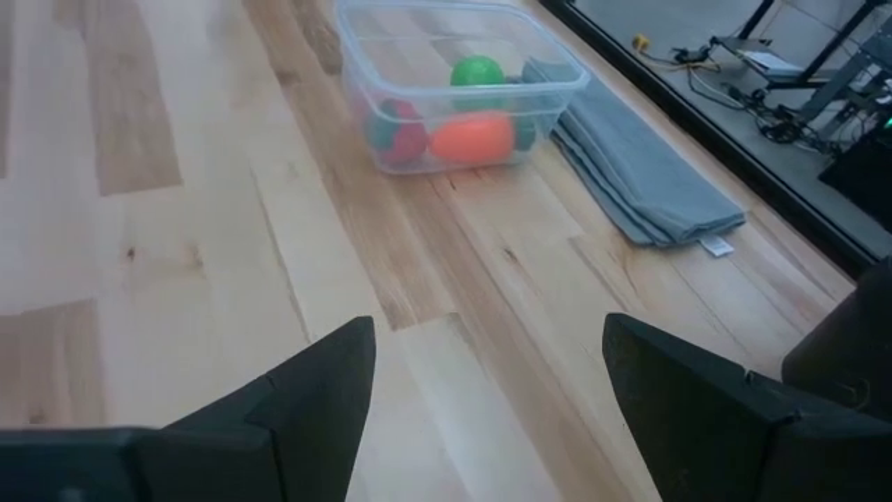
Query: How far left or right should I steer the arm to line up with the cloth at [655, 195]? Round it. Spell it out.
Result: Seventeen centimetres right
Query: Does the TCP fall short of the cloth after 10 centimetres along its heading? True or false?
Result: True
